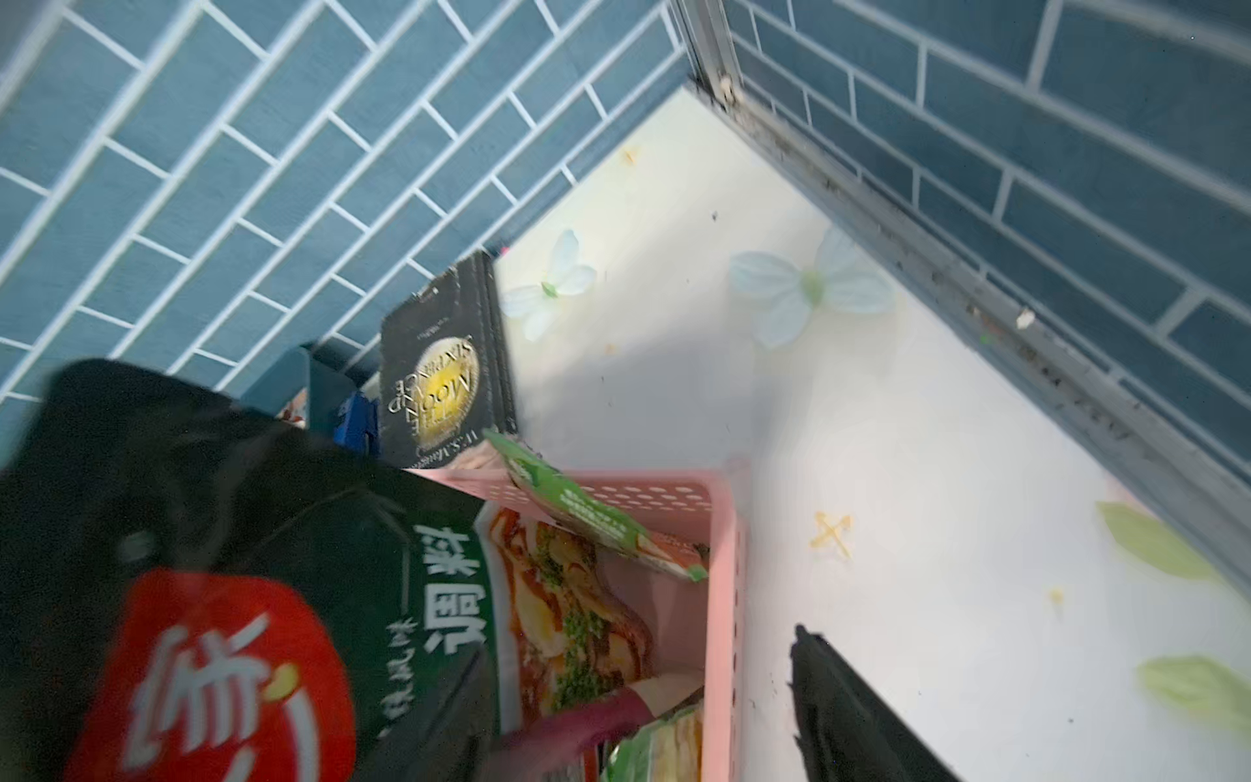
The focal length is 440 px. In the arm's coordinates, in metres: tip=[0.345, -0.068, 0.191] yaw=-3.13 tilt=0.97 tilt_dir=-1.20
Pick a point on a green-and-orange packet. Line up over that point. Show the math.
Green-and-orange packet: pixel (601, 522)
Going straight down, the gripper lands at: (787, 631)
Offset right in the picture ≈ -0.054 m
Offset up in the picture ≈ 0.042 m
Picture right, in the arm's axes = (cos(yaw), sin(yaw)) = (cos(-3.13), sin(-3.13)) = (-1.000, -0.012)
Picture up, in the arm's axes = (-sin(yaw), cos(yaw)) = (0.012, -1.000)
Move = offset right × picture right + offset up × picture up = -0.054 × (-1.000, -0.012) + 0.042 × (0.012, -1.000) = (0.055, -0.041) m
Goal = tip + move = (0.345, -0.068) + (0.055, -0.041) = (0.400, -0.109) m
Distance to move = √(0.055² + (-0.041)²) = 0.069 m
Lined up before moving (within 0.02 m)? 0.069 ≥ 0.02, so no
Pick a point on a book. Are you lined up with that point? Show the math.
Book: pixel (445, 378)
Going straight down, the gripper lands at: (787, 631)
Offset right in the picture ≈ -0.288 m
Offset up in the picture ≈ 0.201 m
Picture right, in the arm's axes = (cos(yaw), sin(yaw)) = (cos(-3.13), sin(-3.13)) = (-1.000, -0.012)
Picture up, in the arm's axes = (-sin(yaw), cos(yaw)) = (0.012, -1.000)
Move = offset right × picture right + offset up × picture up = -0.288 × (-1.000, -0.012) + 0.201 × (0.012, -1.000) = (0.290, -0.198) m
Goal = tip + move = (0.345, -0.068) + (0.290, -0.198) = (0.635, -0.266) m
Distance to move = √(0.290² + (-0.198)²) = 0.351 m
Lined up (within 0.02 m)? 0.351 ≥ 0.02, so no
